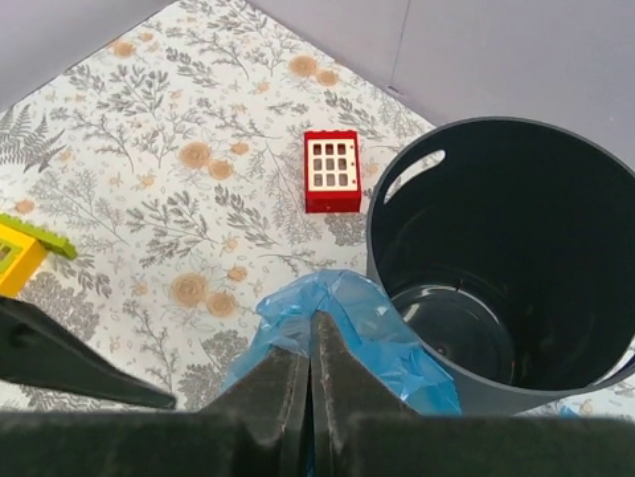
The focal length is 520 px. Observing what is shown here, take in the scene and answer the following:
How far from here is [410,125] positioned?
0.68m

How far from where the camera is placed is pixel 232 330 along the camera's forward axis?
54.1 centimetres

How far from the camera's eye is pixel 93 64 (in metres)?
0.73

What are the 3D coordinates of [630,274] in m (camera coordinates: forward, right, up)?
(0.349, 0.212, -0.025)

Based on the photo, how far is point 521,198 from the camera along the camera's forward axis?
0.41 metres

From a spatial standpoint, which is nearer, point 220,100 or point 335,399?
point 335,399

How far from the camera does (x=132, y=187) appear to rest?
24.75 inches

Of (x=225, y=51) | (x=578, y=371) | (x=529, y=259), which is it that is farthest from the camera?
(x=225, y=51)

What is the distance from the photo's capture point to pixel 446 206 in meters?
0.43

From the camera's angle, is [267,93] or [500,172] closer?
[500,172]

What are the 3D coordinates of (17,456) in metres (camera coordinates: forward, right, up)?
(0.032, -0.019, -0.014)

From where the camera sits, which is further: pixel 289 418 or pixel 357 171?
pixel 357 171

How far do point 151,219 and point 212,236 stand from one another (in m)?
0.08

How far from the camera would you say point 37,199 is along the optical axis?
2.035 feet

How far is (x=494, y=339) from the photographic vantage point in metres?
0.53

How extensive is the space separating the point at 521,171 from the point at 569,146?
0.04 meters

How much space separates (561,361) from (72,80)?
0.69m

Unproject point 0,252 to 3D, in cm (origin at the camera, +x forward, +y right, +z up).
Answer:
(54.9, -33.8, -1.5)

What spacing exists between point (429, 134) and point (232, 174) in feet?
1.10

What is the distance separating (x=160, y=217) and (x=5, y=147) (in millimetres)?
237

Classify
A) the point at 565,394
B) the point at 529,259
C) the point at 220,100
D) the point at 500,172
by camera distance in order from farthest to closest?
the point at 220,100
the point at 529,259
the point at 500,172
the point at 565,394

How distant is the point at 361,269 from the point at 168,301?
212 millimetres

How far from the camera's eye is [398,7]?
60.7 centimetres
